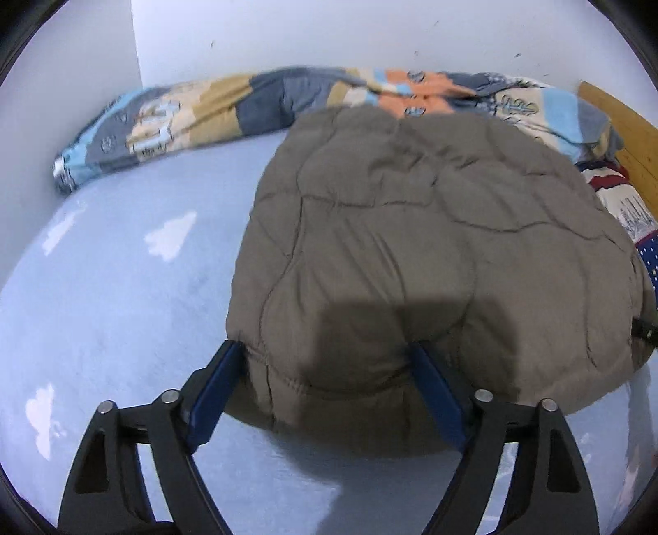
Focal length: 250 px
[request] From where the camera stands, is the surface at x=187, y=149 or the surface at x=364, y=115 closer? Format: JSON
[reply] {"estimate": "surface at x=364, y=115"}
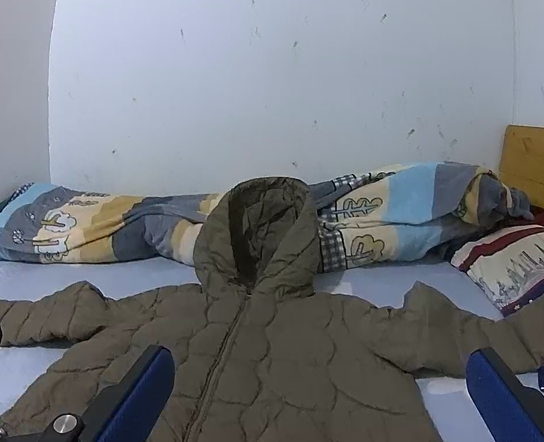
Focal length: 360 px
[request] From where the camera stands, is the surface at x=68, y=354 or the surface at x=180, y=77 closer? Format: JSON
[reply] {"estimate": "surface at x=68, y=354"}
